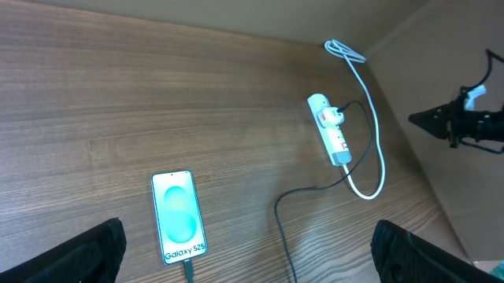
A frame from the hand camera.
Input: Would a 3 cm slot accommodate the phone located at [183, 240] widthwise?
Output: No
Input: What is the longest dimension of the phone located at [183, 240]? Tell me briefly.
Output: Probably 14.5 cm.
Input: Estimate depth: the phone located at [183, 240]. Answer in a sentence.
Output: The phone located at [183, 240] sits about 41.0 cm away.
